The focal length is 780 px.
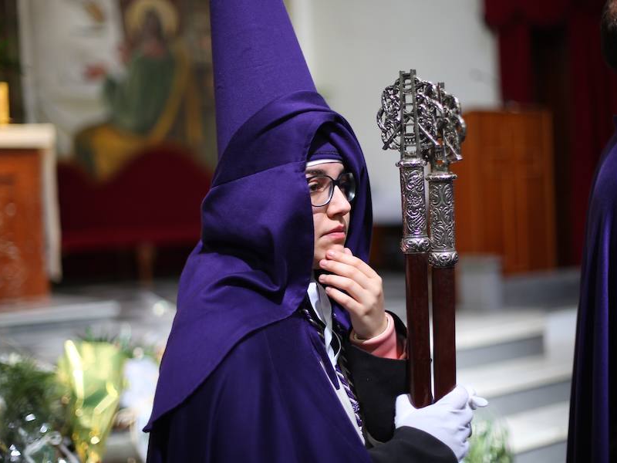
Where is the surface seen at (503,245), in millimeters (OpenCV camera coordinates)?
(1719, 119, 6849)

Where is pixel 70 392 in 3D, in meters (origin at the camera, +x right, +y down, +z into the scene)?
(-0.78, 0.53, 2.56)

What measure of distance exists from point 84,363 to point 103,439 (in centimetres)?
30

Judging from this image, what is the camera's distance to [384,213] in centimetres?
847

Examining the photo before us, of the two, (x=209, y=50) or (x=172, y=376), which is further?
(x=209, y=50)

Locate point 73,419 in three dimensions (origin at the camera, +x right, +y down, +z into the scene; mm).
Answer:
(-749, 599, 2492)

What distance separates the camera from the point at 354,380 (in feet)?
5.40

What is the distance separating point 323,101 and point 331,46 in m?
8.50

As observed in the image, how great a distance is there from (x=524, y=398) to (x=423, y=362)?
3.20 meters

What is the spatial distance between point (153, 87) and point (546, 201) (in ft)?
15.8

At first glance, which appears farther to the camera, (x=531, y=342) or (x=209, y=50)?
(x=209, y=50)

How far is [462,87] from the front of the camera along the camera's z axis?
29.5 feet

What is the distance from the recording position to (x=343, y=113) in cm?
949

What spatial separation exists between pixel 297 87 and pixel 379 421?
29.1 inches

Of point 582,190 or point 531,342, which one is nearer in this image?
point 531,342

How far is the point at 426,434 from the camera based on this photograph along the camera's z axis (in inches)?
58.9

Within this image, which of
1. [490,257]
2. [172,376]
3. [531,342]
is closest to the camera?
[172,376]

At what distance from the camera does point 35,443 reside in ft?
7.40

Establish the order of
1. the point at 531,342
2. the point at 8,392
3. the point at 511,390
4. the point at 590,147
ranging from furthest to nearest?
the point at 590,147
the point at 531,342
the point at 511,390
the point at 8,392

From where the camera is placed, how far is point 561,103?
8.84 metres

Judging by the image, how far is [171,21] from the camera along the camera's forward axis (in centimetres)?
951

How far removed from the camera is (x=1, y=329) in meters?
4.79

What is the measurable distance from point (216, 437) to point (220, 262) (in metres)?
0.34
